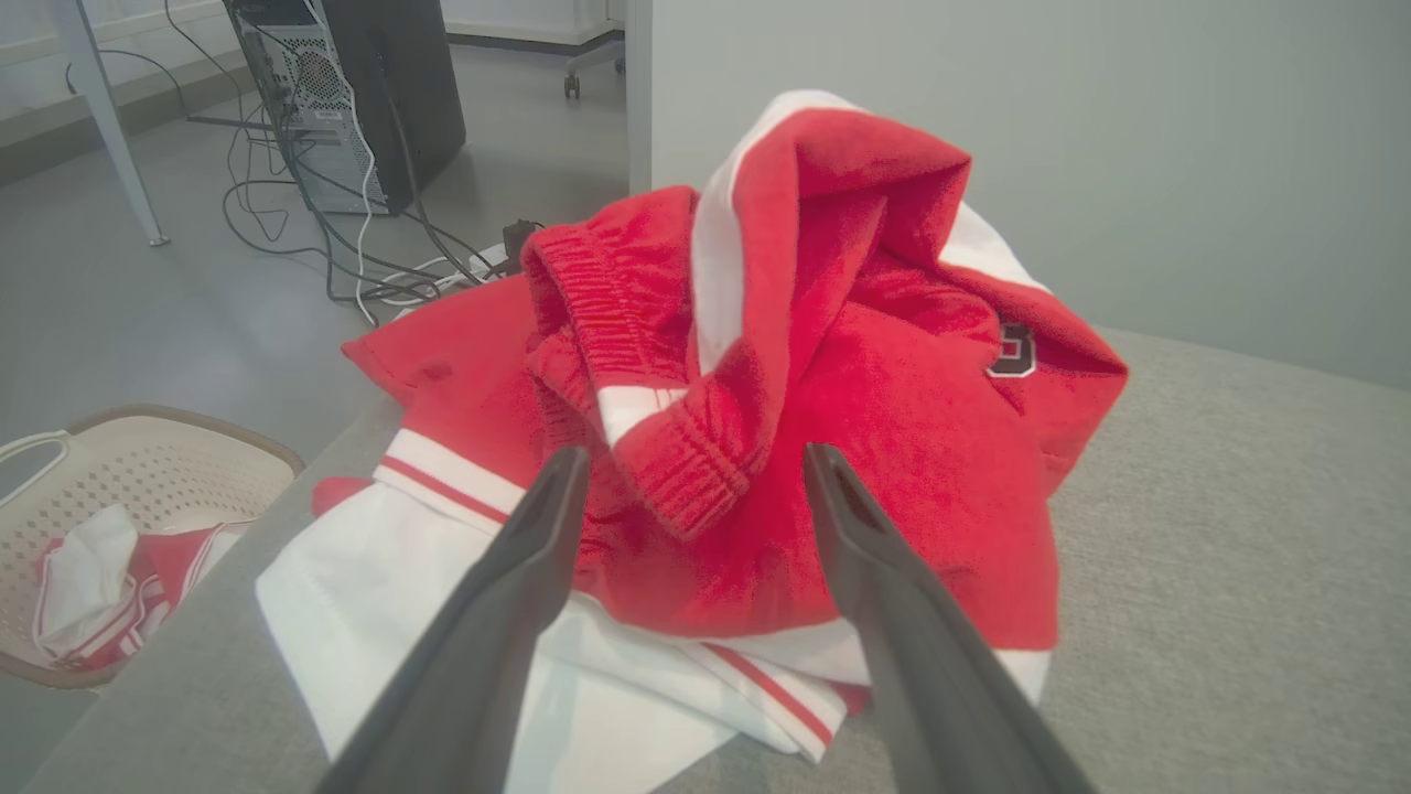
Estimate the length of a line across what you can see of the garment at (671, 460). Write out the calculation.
Physical size ≈ 16.1 cm
Endpoints: (541, 232), (832, 740)
Size in pixels = √((832 − 541)² + (740 − 232)²) = 585 px
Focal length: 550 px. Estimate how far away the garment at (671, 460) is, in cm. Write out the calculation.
Depth = focal length × physical size / size in pixels = 550 × 16.1 / 585 = 15.1 cm
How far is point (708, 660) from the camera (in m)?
0.153
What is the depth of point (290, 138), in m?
1.054
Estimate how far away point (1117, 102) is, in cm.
45.1
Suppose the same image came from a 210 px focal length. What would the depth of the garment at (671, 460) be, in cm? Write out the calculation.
Depth = focal length × physical size / size in pixels = 210 × 16.1 / 585 = 5.8 cm
